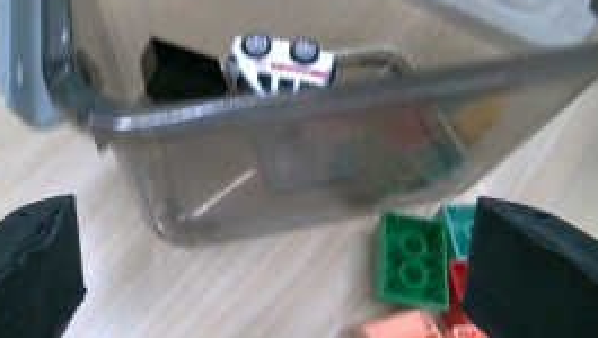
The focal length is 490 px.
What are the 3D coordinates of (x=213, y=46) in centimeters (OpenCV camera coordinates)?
(-6.1, -8.7, 34.6)

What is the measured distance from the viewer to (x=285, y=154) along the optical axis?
0.192 meters

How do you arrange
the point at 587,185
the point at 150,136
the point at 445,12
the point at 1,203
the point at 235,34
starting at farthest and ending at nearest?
the point at 445,12 > the point at 235,34 > the point at 587,185 > the point at 1,203 > the point at 150,136

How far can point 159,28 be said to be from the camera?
0.351 meters

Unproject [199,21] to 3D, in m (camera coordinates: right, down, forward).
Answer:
(-0.074, -0.108, 0.360)

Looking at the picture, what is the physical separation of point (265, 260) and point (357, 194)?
6.1cm

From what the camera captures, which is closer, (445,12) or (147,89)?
(147,89)

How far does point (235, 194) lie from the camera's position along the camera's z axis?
21.3cm

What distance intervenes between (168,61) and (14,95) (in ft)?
0.419

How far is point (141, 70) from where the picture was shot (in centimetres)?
30.1

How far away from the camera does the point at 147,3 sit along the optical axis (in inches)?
14.36

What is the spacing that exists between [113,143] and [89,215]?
0.451ft

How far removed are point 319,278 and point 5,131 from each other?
0.211 metres

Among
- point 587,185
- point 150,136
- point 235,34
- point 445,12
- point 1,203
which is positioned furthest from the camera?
point 445,12

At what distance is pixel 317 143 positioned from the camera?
18.9cm

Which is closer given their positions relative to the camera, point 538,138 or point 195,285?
point 195,285

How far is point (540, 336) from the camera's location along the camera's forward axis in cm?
8.0

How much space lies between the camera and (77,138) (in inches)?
11.39

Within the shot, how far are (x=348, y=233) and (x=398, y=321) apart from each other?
0.060m

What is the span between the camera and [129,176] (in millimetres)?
197

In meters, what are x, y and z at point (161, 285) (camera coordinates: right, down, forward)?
(-0.072, 0.061, 0.246)

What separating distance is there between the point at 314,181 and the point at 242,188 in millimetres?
34

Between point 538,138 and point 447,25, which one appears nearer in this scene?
point 538,138
